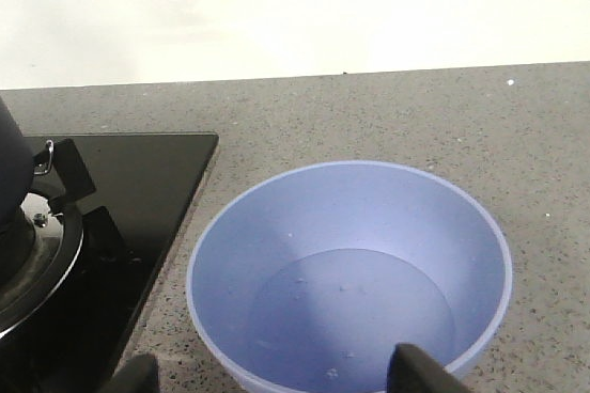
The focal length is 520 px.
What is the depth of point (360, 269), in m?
0.315
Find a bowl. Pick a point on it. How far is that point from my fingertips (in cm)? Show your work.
Where the fingertips would meet: pixel (278, 387), depth ≈ 11.7 cm
Bowl: pixel (337, 262), depth ≈ 32.1 cm
Ahead = object depth - fingertip depth = 32.1 - 11.7 = 20.4 cm
Right of the fingertips ≈ 3.7 cm
Down from the fingertips ≈ -2.1 cm
Total distance = √(ahead² + right² + down²) = √(20.4² + 3.7² + (-2.1)²) = 20.8 cm
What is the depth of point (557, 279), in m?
0.307
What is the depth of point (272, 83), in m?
0.520
